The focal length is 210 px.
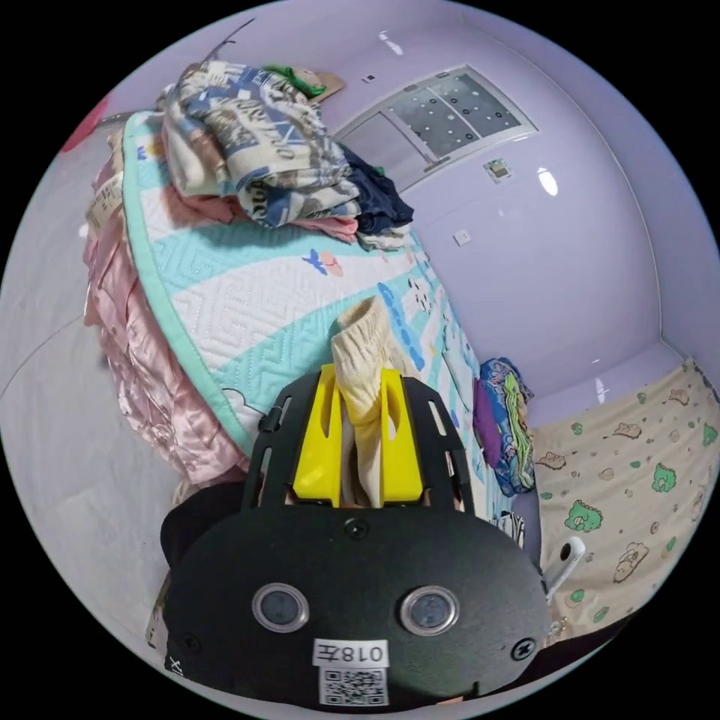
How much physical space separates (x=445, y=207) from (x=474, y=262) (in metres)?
0.466

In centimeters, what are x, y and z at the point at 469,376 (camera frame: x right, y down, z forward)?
(53.9, 5.2, 97.0)

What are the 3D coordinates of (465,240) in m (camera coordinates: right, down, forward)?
(0.764, -0.924, 1.282)

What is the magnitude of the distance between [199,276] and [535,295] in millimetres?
1929

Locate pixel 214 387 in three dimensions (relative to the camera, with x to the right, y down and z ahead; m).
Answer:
(-0.127, 0.019, 0.155)

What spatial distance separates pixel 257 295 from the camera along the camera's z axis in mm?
190

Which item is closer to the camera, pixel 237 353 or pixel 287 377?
pixel 237 353

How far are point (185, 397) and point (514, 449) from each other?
1.352 meters

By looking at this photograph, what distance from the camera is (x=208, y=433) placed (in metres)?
0.178

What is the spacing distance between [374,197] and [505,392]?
4.898 feet

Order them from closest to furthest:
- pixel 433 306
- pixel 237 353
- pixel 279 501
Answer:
pixel 279 501 < pixel 237 353 < pixel 433 306

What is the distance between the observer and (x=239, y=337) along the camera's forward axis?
170mm

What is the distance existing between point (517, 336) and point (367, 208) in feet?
5.458

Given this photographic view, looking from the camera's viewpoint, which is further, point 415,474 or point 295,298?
point 295,298

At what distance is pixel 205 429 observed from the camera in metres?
0.177

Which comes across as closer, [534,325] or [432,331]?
[432,331]

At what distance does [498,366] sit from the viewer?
4.970ft

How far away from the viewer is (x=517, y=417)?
1.143 meters

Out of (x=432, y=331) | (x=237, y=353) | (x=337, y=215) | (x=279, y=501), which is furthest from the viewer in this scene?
(x=432, y=331)

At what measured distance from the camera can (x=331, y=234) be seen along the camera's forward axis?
1.122 ft

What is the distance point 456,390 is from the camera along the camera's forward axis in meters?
0.769

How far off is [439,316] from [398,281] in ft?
1.281

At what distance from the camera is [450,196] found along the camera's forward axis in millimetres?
1161
